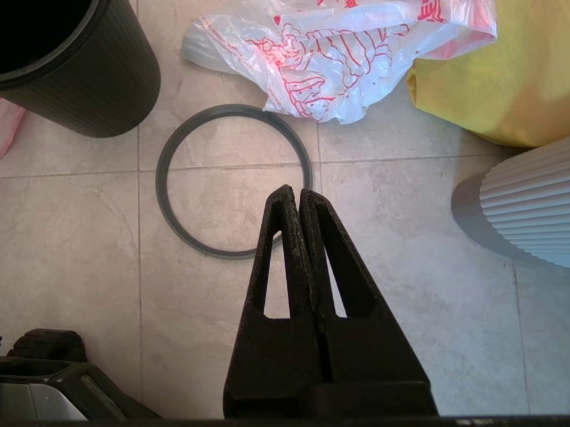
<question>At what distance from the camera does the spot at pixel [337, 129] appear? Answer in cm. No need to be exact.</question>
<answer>About 63 centimetres.</answer>
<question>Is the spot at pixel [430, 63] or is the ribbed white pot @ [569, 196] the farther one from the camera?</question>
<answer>The spot at pixel [430, 63].</answer>
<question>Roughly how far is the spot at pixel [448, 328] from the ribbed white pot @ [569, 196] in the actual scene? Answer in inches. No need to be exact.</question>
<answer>About 12 inches.</answer>
